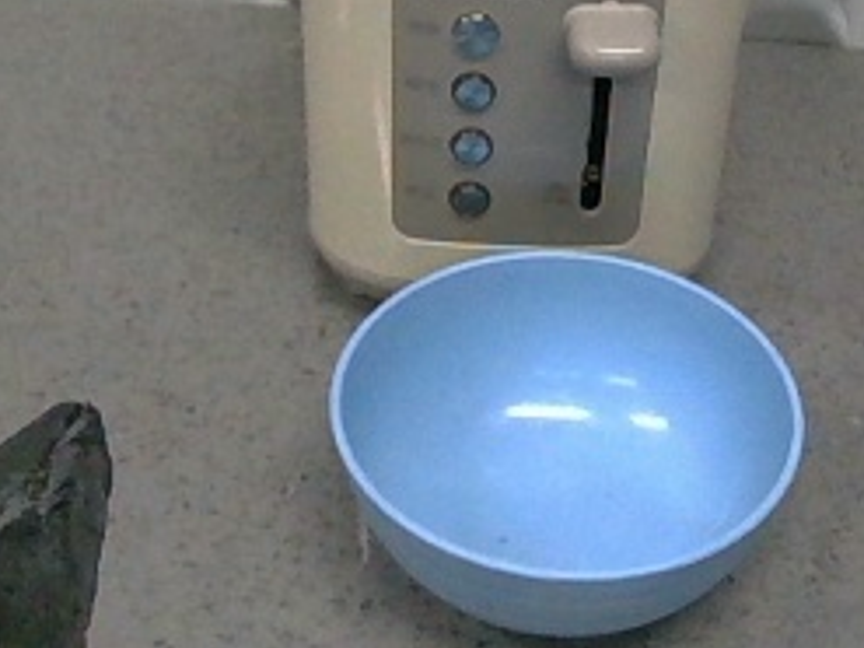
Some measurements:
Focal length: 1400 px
1. I'm about to grab the blue bowl near (564, 425). How wide is it? (Unit: inches) Round it. Spell it out.
Five inches
2. What's the distance to the blue bowl near (564, 425) from the camera position? (Unit: inches) Round it. Spell it out.
Eighteen inches
